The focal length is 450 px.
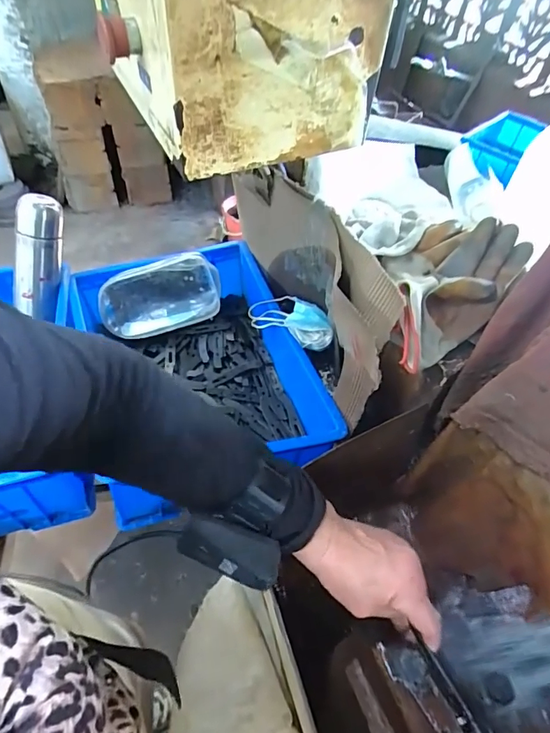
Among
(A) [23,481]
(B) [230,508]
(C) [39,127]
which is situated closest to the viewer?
(B) [230,508]

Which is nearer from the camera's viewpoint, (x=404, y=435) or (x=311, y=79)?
(x=311, y=79)

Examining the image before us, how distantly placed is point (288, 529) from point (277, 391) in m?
0.386

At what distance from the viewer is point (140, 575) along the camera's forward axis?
115.1 centimetres

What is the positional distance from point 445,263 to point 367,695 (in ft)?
1.382

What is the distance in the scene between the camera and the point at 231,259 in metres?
0.781

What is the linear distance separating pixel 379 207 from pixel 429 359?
295 millimetres

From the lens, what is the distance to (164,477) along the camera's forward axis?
325mm

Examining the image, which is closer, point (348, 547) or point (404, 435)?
point (348, 547)

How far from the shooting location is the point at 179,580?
1.165 m

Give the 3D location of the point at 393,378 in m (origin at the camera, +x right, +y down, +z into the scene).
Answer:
(0.154, 0.016, 0.582)

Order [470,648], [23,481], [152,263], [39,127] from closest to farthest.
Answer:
[470,648] < [23,481] < [152,263] < [39,127]

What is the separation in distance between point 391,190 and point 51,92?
5.881ft

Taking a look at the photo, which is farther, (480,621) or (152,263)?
(152,263)

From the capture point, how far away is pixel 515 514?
40.6cm

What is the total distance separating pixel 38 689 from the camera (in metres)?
0.158

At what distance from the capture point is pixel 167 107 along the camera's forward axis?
1.281ft

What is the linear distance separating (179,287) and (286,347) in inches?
7.99

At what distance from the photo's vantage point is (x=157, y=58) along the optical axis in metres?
0.384

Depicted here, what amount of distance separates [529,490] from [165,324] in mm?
586

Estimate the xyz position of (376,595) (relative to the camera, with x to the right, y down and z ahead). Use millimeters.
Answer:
(80, 181, 356)

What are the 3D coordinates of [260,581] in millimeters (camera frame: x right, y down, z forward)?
(-10, 150, 315)

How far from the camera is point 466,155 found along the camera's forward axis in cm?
75.4
